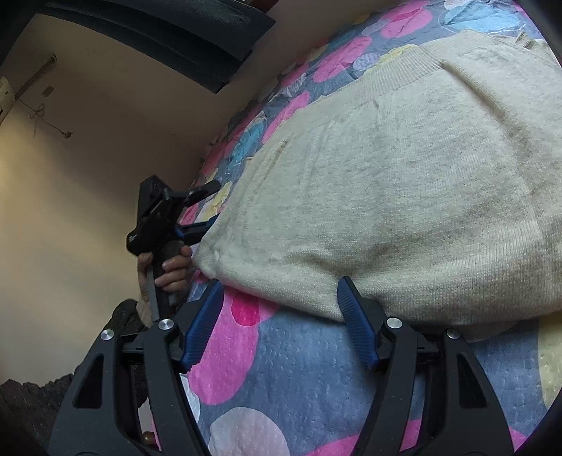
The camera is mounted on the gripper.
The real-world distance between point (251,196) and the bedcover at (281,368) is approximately 19 cm.
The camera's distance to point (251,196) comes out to 26 cm.
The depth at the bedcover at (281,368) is 12 cm.
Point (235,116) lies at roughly 87 cm from the camera.
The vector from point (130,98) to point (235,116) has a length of 74 cm.
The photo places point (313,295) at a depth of 12 cm.
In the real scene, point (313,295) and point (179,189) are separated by 121 cm, point to point.
